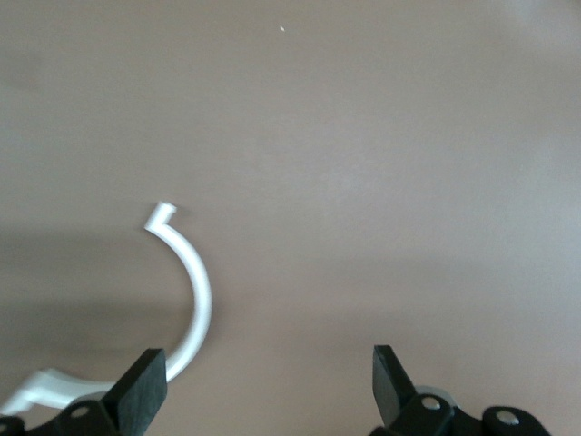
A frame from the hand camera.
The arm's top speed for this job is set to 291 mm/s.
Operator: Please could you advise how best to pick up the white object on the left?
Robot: Gently grip across its narrow band.
Operator: Sideways move to line up with the spot at (199, 300), please. Tell me briefly.
Robot: Close to 7.2 centimetres left.
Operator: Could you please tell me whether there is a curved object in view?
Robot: Yes, there is.
Operator: How far should I advance the hand so its fingertips are level with the spot at (199, 300)? Tell me briefly.
Robot: Roughly 14.0 centimetres.
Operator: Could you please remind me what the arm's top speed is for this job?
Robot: The arm's top speed is set to 291 mm/s.
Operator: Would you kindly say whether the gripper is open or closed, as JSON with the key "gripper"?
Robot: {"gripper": "open"}
